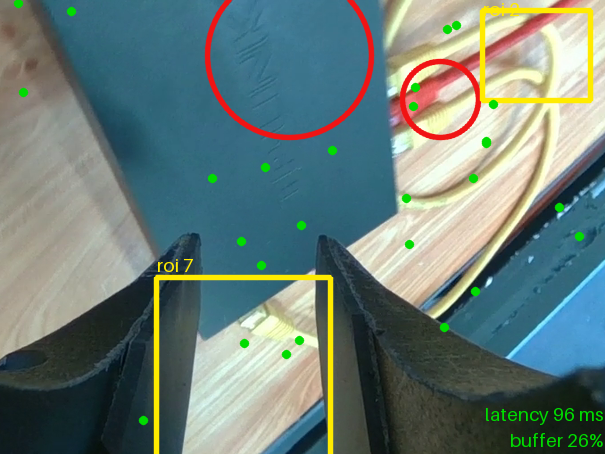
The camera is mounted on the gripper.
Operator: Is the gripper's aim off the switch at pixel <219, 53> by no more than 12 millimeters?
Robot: no
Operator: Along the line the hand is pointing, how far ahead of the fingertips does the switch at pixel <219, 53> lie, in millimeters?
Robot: 52 millimeters
